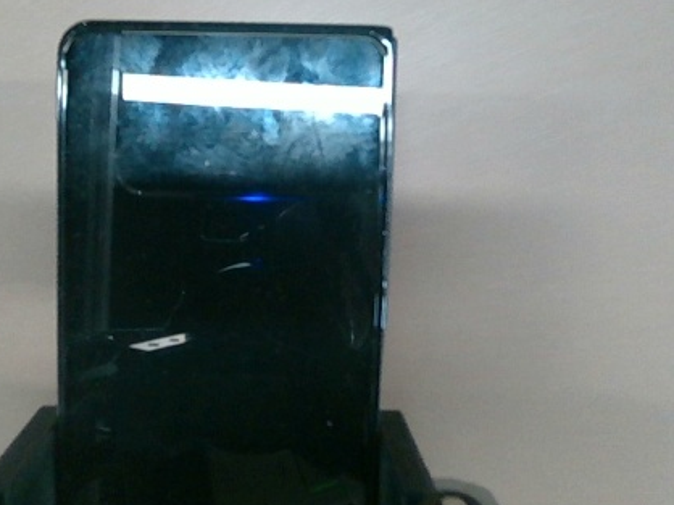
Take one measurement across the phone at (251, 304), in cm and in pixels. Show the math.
Actual size ≈ 6.9 cm
Edges: (61, 304), (385, 305)
Apparent size = √((385 - 61)² + (305 - 304)²) = 324 px
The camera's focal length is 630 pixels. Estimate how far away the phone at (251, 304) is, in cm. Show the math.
Distance = focal length × actual size / apparent size = 630 × 6.9 / 324 = 13.4 cm
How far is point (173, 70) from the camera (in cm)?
12.7
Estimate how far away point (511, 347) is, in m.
0.19
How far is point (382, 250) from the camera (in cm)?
13.2
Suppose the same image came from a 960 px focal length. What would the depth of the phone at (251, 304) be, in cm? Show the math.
Distance = focal length × actual size / apparent size = 960 × 6.9 / 324 = 20.4 cm
